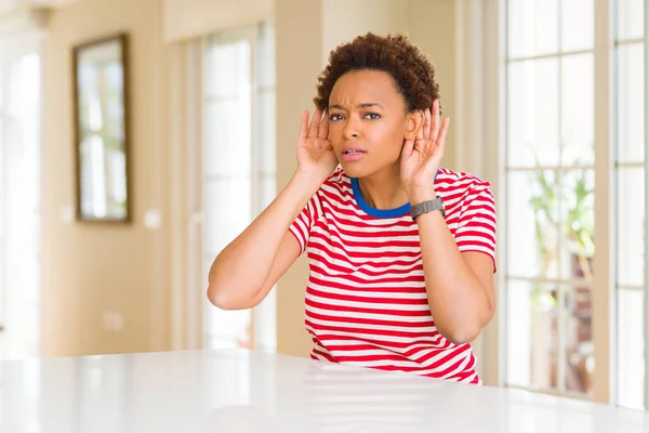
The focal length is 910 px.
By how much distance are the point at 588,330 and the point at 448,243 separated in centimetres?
183

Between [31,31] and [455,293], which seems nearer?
[455,293]

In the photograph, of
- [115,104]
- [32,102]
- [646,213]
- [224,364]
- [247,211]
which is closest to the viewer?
[224,364]

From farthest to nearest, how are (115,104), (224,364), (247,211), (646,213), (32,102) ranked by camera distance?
(32,102), (115,104), (247,211), (646,213), (224,364)

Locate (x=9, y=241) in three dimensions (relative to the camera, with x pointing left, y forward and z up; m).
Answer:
(2.52, 7.26, -0.20)

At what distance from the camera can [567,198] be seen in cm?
335

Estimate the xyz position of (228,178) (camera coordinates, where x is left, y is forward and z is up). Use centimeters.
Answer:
(53, 501, 21)

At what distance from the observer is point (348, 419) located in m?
1.07

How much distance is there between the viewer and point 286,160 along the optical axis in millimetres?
3957

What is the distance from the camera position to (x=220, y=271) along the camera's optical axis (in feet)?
6.11

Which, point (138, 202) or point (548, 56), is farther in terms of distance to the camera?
point (138, 202)

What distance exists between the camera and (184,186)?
527 cm

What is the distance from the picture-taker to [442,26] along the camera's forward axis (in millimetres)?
3693

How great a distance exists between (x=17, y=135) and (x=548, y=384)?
16.5 ft

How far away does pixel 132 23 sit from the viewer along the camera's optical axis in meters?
5.59

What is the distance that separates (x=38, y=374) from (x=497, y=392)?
71 centimetres

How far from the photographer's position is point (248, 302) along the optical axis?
188 centimetres

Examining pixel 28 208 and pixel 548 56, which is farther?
pixel 28 208

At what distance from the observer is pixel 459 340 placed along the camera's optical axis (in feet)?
5.32

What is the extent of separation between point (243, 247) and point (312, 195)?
191mm

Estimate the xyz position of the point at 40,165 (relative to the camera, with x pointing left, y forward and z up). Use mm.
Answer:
(2097, 6711, 379)

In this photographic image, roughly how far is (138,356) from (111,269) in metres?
4.42

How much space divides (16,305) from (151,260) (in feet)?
7.63
